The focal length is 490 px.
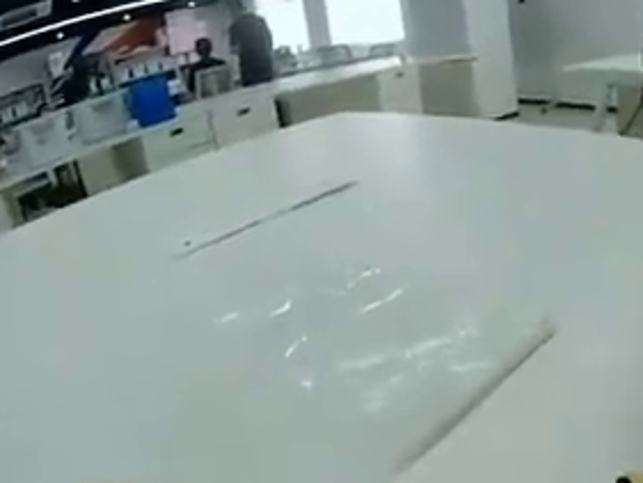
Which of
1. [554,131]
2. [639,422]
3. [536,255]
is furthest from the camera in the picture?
[554,131]

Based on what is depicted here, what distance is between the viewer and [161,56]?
5931 mm

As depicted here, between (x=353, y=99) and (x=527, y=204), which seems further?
(x=353, y=99)

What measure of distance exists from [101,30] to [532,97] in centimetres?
573.5

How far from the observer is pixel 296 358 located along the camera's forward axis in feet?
1.18

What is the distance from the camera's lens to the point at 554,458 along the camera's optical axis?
0.22 m

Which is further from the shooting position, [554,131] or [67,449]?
[554,131]

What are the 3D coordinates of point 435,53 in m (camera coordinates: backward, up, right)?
(-4.688, 1.972, 1.158)

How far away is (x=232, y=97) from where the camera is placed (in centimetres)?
279.2

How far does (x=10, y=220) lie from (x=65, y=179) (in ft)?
8.19

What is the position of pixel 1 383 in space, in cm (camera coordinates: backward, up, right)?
(-39.5, -13.6, -32.8)

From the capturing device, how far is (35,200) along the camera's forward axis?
4099mm

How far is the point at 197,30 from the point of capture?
627.3cm

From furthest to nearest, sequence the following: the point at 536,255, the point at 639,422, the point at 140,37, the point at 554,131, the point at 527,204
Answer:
1. the point at 140,37
2. the point at 554,131
3. the point at 527,204
4. the point at 536,255
5. the point at 639,422

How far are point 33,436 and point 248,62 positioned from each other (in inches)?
174.20

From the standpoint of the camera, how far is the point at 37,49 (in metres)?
5.44

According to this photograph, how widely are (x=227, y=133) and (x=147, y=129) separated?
1.585 feet

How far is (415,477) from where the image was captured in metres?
0.24

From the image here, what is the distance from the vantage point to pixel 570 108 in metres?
4.68

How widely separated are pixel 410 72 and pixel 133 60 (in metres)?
4.15

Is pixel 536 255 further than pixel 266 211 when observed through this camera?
No

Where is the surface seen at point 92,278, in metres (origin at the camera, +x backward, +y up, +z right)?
(-0.599, -0.046, -0.309)

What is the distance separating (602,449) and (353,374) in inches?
6.91
